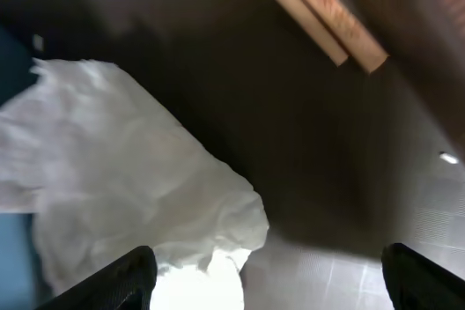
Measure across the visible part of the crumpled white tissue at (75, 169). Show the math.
True size ≈ 6.5 cm
Edge pixels: (4, 105), (182, 264)
Size in the image = √((182 - 4)² + (264 - 105)²) = 239 px
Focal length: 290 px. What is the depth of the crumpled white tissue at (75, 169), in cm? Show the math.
Depth = focal length · true size / size in the image = 290 · 6.5 / 239 = 7.9 cm
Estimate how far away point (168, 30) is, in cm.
10.5
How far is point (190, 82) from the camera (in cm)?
10.7
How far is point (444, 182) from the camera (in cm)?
9.7
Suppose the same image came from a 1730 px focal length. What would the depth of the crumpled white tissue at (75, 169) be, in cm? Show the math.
Depth = focal length · true size / size in the image = 1730 · 6.5 / 239 = 47.1 cm
